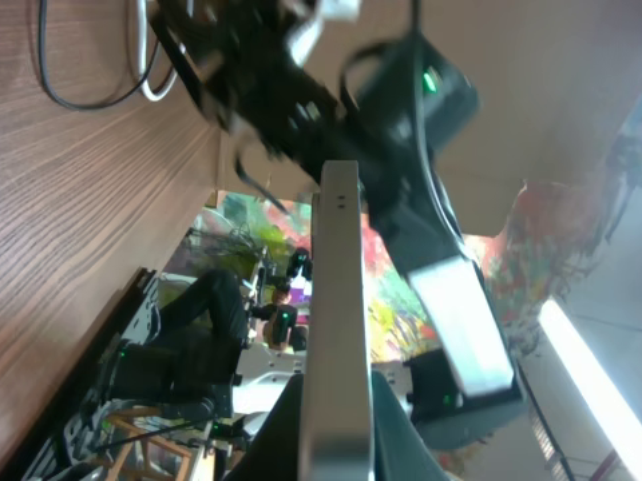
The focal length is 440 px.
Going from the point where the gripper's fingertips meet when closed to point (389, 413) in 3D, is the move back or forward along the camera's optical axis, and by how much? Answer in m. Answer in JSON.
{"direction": "back", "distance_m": 0.024}

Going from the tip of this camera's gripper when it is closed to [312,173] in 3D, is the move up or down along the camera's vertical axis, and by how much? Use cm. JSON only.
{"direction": "up", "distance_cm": 8.2}

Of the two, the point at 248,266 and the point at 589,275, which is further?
the point at 589,275

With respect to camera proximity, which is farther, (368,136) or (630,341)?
(630,341)

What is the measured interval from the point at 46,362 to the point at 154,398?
0.118 metres

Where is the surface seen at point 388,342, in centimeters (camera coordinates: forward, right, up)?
(314.3, 49.3, -74.6)

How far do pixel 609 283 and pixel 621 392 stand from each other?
3.158 feet

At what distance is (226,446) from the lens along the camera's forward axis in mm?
1640

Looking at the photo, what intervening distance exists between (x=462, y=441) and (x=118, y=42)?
52.2cm

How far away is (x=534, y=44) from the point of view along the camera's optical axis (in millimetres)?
761

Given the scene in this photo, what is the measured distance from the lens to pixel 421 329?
121.20 inches

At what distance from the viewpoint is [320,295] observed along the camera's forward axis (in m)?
0.081

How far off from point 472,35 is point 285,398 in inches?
32.84

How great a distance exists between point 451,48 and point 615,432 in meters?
2.145

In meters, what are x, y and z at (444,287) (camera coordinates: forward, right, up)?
(0.341, 0.098, -0.038)

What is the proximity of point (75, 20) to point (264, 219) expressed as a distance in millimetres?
2139

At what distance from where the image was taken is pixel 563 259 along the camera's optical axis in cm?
277.0

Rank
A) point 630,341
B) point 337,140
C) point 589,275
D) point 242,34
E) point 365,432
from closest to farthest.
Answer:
point 365,432
point 242,34
point 337,140
point 630,341
point 589,275

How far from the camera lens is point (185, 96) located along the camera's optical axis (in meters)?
0.621

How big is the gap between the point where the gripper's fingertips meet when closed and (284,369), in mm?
398

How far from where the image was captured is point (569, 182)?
911mm

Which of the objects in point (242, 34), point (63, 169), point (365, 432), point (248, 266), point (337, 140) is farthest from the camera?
point (248, 266)

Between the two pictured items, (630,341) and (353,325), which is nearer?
(353,325)

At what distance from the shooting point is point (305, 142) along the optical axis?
29.8cm

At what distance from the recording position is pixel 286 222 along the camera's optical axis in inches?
98.47

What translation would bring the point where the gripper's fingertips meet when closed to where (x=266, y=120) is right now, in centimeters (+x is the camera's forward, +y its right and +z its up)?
(20.1, -3.9, 11.5)

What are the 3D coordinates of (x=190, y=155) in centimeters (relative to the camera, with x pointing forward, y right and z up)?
(70.9, -21.1, 13.7)
